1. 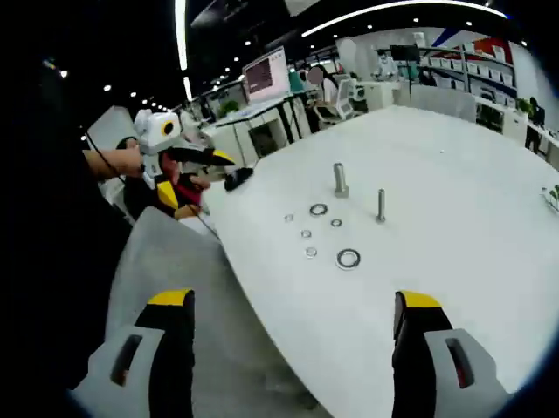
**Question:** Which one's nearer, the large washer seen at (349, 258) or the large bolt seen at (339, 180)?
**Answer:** the large washer

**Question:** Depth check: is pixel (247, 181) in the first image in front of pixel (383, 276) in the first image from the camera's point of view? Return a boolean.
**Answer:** false

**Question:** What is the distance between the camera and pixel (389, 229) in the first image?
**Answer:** about 24.0 centimeters

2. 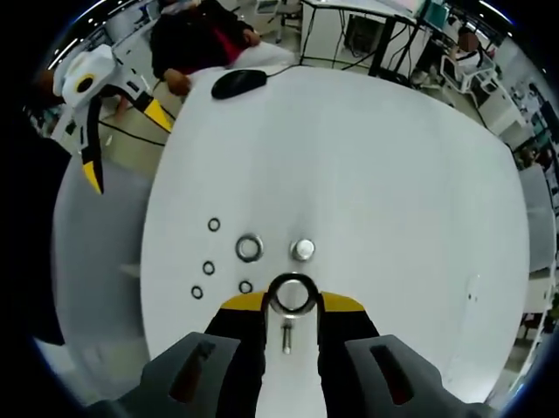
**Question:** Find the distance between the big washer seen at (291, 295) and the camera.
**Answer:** about 21.3 centimeters

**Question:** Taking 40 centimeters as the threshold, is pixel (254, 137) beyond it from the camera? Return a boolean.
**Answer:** false

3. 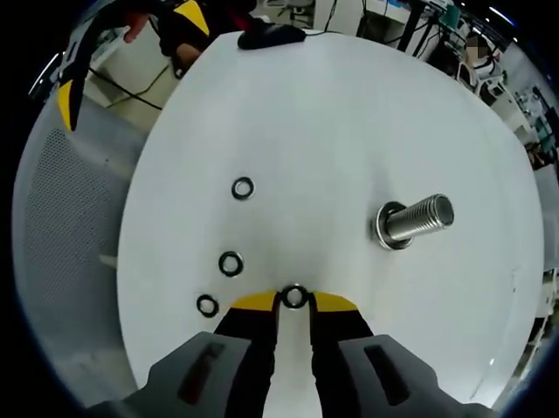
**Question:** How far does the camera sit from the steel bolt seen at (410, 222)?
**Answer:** about 8.8 centimeters

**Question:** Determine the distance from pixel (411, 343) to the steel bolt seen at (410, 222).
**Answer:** about 12.5 centimeters

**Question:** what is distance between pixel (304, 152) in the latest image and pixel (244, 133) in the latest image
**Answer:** about 5.9 centimeters

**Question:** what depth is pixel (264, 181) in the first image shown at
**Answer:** about 36.9 centimeters

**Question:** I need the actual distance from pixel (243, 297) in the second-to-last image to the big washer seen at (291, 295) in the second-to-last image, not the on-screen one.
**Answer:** about 13.5 centimeters

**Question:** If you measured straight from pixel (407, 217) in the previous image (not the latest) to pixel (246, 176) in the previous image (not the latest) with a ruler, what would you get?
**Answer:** about 24.2 centimeters

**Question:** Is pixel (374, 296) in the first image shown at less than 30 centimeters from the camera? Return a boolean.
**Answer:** true

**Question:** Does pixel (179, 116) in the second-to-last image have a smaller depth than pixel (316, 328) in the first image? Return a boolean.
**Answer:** false

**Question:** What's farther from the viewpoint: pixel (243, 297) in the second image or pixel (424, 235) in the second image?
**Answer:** pixel (424, 235) in the second image

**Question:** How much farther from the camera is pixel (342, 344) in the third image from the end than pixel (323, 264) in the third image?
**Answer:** 3.0 centimeters

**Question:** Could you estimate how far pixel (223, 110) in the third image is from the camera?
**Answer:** about 16.4 centimeters

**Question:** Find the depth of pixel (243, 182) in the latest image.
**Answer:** about 14.4 centimeters

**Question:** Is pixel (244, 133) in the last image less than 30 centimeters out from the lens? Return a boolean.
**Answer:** true

